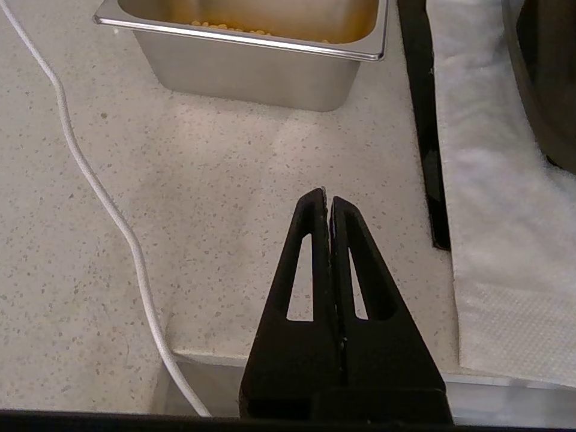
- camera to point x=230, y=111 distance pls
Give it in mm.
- 406 millimeters
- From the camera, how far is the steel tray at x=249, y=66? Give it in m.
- 0.354 meters
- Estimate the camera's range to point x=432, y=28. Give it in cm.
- 50.0 centimeters
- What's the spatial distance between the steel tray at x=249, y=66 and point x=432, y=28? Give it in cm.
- 28.4 centimeters
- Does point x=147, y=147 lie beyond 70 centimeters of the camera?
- no
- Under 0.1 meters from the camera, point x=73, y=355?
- no
